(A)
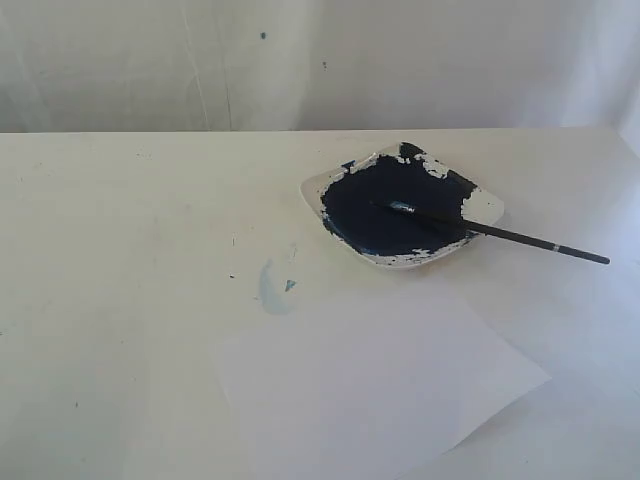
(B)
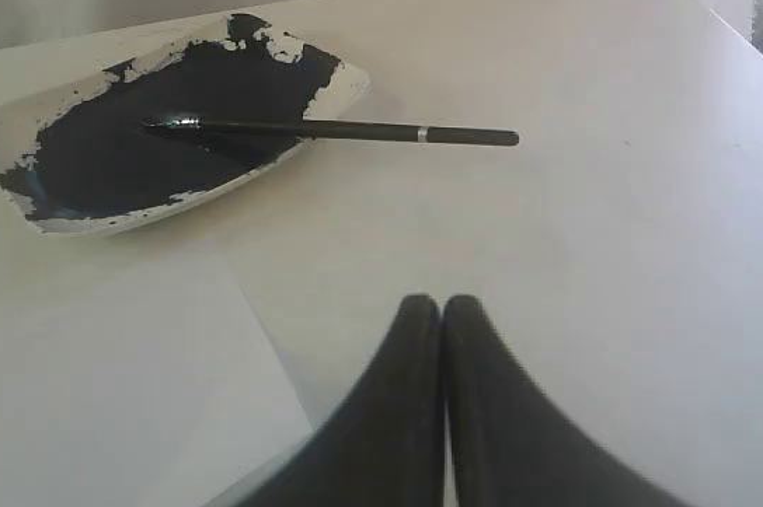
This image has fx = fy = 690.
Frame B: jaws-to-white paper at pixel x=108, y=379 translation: Left 0.154 meters; down 0.142 meters; forward 0.182 meters.
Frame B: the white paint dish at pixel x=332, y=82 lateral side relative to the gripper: Left.
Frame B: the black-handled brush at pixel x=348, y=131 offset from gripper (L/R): Left 0.048 meters.
